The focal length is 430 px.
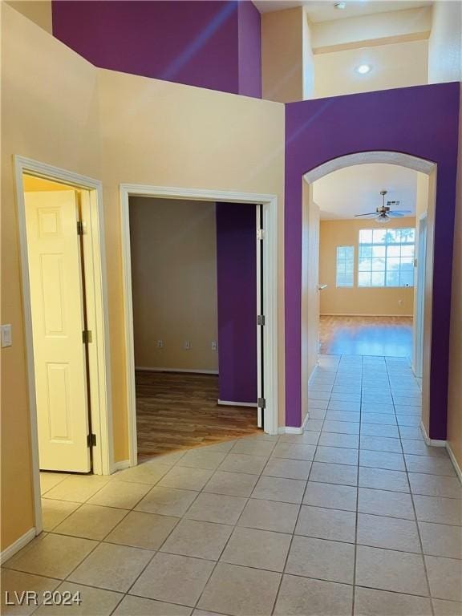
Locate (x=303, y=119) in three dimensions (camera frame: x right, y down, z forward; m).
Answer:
(0.62, -1.61, 3.66)

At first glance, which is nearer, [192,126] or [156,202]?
[192,126]

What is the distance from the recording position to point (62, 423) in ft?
10.5

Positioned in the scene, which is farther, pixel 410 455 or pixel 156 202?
pixel 156 202

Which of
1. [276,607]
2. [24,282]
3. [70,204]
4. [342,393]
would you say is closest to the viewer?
[276,607]

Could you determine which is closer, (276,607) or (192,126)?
(276,607)

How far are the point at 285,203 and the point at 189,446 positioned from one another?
7.47ft

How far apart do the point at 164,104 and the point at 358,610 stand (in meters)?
3.31

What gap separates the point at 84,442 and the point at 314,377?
3.56 meters

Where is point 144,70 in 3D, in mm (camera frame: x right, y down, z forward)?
(-838, -2304, 4172)

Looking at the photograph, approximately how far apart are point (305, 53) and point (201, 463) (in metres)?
4.34

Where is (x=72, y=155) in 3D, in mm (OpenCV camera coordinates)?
(-1007, -972, 2729)

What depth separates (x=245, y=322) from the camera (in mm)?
4602

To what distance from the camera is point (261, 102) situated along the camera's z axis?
3.58 meters

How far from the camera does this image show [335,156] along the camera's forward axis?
3.63 meters

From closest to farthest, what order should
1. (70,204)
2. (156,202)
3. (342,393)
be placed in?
(70,204) → (342,393) → (156,202)

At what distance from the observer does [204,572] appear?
216cm

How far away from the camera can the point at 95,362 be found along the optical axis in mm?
3111

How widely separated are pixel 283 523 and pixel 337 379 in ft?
11.2

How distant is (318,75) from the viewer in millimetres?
5941

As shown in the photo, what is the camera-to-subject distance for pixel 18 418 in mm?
2328

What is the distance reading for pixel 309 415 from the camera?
4.41 m

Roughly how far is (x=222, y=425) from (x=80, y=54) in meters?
3.96
